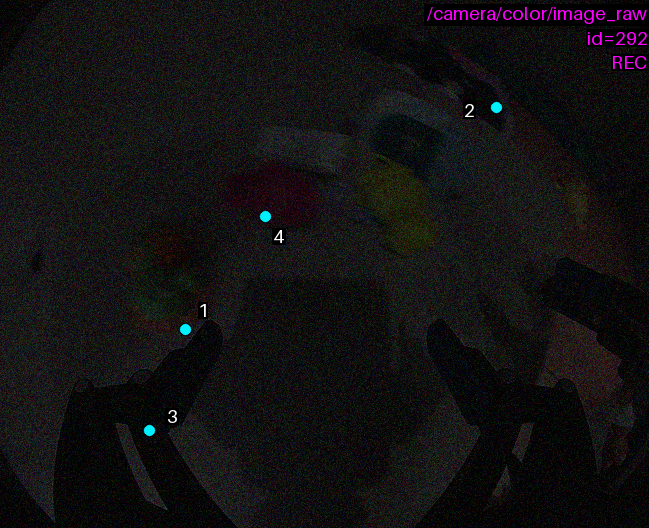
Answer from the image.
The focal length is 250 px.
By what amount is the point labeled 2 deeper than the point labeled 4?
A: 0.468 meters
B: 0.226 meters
B
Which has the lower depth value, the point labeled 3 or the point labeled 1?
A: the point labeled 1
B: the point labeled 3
B
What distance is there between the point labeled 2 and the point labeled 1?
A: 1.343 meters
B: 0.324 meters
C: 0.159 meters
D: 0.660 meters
D
